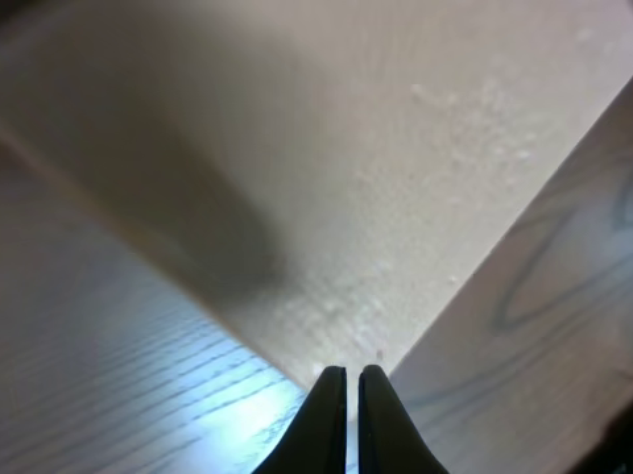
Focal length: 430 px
- I'd like the distance from the camera to pixel (629,304). In millimetres, please.
- 336 mm
- Measure pixel (496,298) to pixel (549,433), straight line. In millimetres, please.
- 128 mm
- Guess how far pixel (441,412) is from the lens. In millimetres, please.
- 278 mm
- Quick one: depth of pixel (549,433) in millimetres?
- 316 mm
- Is pixel (496,298) farther from the camera than pixel (615,427), or is it the other way around?
- pixel (615,427)
- From pixel (441,412), how far is pixel (615,427) in millimetres?
- 190 mm
